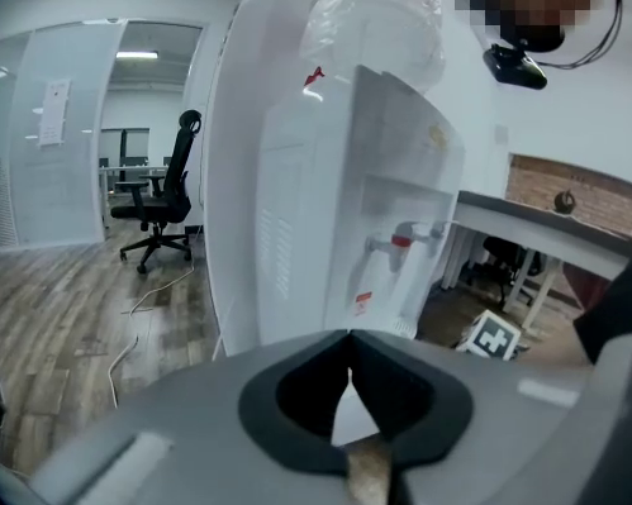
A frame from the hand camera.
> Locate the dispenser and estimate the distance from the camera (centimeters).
<365, 203>, 17 cm
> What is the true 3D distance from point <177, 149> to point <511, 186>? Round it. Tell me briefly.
Estimated: 311 cm.
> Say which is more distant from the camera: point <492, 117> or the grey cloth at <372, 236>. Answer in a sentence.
I don't see any grey cloth in this image.
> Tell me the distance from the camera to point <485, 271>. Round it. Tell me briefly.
Around 150 cm.
